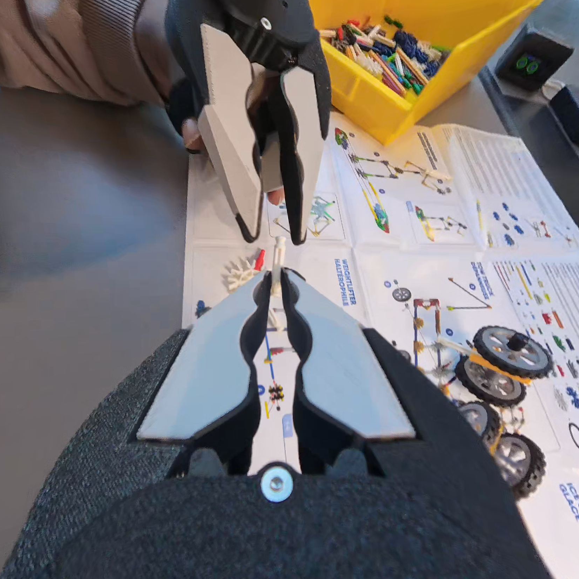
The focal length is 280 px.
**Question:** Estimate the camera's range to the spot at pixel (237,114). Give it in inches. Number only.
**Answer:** 5.6

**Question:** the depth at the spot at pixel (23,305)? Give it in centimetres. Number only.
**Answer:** 17.7

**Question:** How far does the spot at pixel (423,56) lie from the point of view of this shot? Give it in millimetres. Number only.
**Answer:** 420

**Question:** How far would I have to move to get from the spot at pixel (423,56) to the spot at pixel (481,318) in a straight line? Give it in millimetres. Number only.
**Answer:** 389

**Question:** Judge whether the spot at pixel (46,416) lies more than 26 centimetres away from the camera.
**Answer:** No.

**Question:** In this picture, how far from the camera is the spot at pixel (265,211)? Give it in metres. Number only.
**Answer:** 0.256

